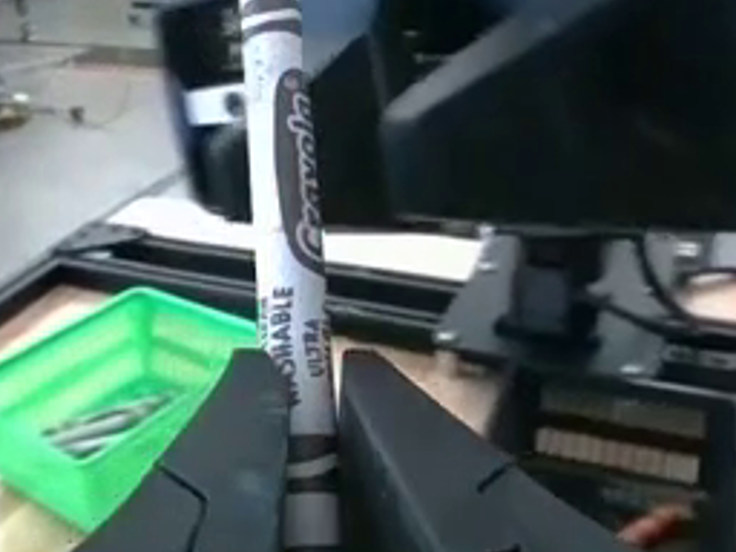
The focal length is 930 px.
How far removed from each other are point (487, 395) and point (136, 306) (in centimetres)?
21.9

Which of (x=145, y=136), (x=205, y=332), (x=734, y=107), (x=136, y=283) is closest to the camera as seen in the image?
(x=734, y=107)

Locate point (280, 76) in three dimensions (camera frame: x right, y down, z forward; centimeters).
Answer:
(-1.1, -2.5, 11.7)

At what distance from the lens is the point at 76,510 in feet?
1.46

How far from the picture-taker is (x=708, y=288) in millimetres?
691

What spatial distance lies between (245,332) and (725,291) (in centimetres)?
35.0

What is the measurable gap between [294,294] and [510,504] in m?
0.04

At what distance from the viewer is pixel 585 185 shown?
0.474 ft

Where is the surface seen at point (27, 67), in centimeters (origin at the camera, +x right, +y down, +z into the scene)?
(-190.8, -116.9, 496.0)

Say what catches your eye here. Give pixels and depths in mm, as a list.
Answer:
- grey crayon [277,208]: 110 mm

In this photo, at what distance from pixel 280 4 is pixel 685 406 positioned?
1.372ft

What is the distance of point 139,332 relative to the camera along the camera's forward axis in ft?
1.88

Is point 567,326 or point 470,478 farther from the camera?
point 567,326

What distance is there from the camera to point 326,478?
9.3 centimetres

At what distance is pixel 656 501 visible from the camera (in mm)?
492

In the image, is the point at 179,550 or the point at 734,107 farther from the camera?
the point at 734,107

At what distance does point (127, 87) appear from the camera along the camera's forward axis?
181.71 inches

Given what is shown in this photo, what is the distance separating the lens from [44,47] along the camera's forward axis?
207.71 inches
